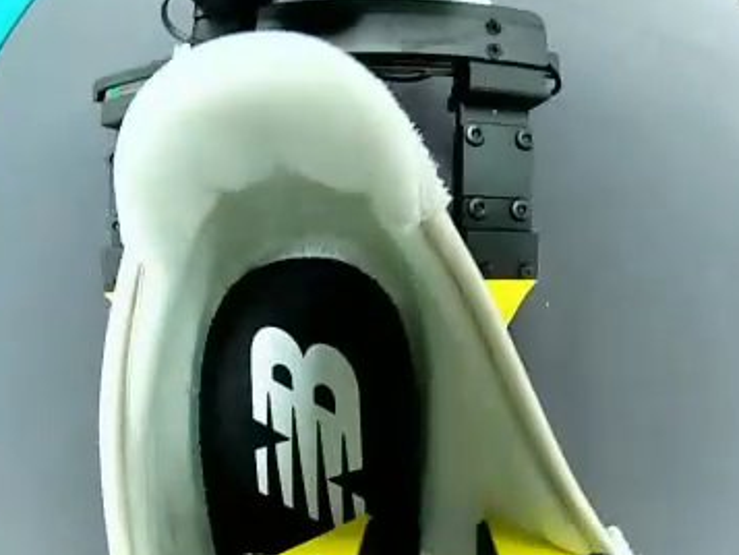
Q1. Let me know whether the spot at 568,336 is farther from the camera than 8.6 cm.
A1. yes

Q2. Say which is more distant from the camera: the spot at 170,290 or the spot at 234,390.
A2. the spot at 234,390

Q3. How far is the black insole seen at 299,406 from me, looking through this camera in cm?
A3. 11.2 cm

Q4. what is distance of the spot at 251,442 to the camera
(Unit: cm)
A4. 10.8 cm

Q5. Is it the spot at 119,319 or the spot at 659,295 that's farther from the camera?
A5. the spot at 659,295

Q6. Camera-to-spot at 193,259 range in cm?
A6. 8.9 cm

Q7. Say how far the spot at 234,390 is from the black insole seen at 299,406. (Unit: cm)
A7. 1.8 cm

